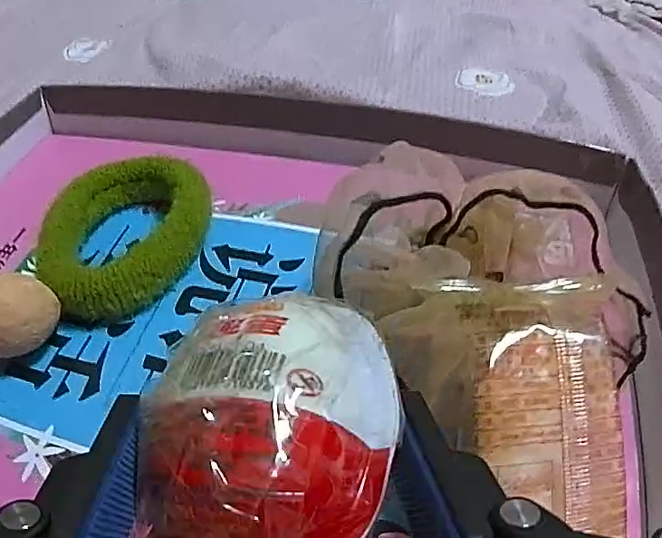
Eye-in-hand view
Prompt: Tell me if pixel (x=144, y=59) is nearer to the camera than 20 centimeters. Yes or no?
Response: no

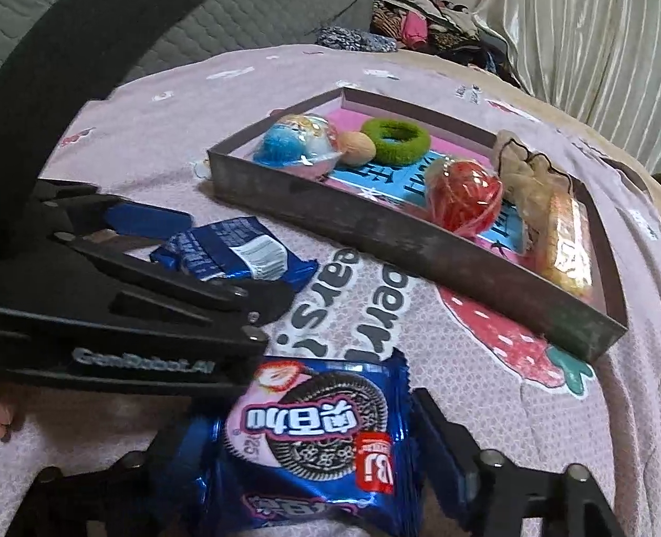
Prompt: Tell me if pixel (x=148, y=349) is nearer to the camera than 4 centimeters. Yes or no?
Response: no

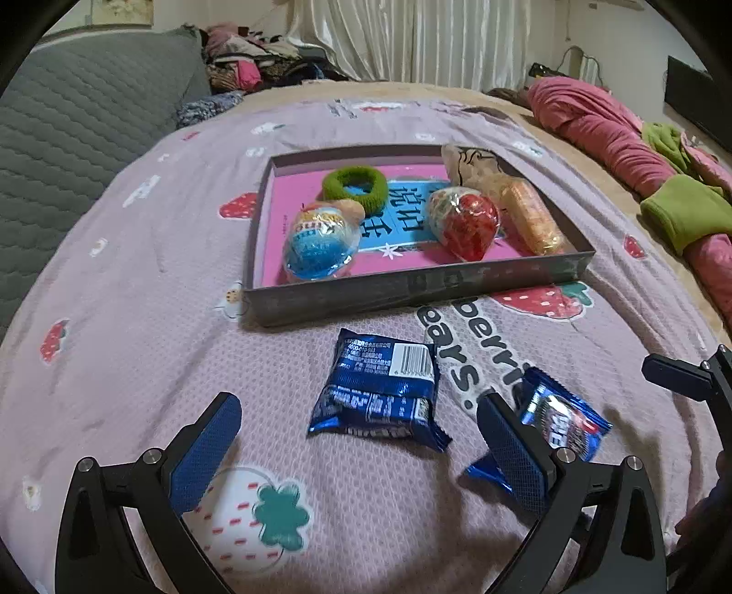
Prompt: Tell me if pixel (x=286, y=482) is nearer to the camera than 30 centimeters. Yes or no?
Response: yes

